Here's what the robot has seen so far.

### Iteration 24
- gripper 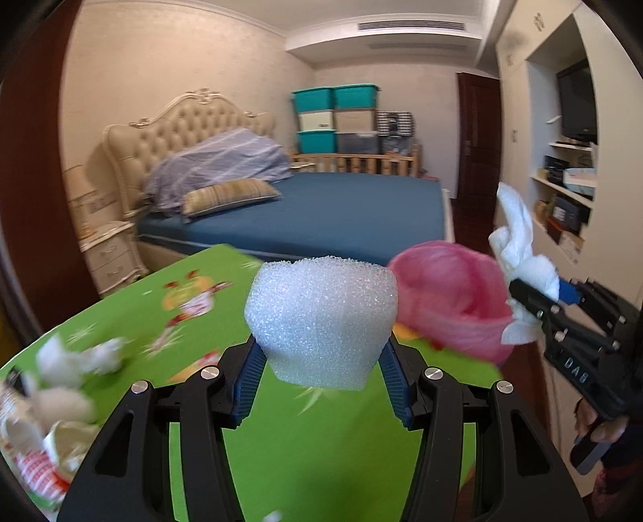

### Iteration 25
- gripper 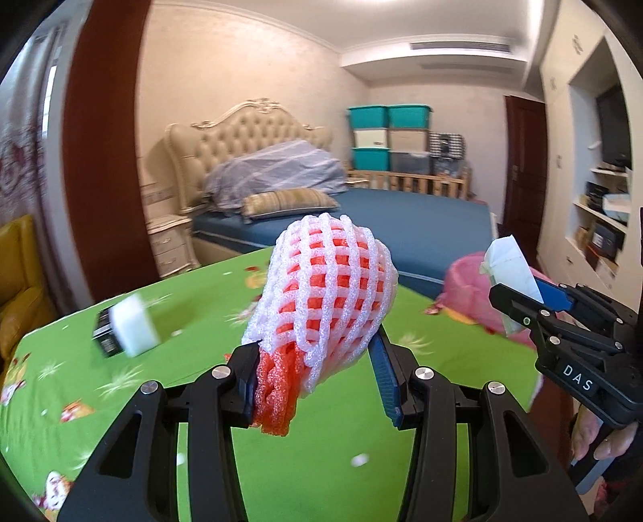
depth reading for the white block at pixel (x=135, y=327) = 0.246 meters
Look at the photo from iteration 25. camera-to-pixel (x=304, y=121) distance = 2.661 meters
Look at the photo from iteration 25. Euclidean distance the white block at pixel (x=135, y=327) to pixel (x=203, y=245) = 1.622 meters
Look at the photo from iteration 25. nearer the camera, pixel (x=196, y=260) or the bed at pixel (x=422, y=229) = the bed at pixel (x=422, y=229)
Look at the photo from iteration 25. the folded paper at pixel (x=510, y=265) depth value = 0.153 meters
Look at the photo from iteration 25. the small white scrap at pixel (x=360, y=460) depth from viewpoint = 0.156 meters
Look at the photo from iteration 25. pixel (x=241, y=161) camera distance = 1.630 meters
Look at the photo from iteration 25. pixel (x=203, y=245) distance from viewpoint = 1.708 meters
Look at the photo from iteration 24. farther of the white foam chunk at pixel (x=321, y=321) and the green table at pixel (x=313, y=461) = the green table
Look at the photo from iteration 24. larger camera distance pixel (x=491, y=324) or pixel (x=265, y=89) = pixel (x=265, y=89)
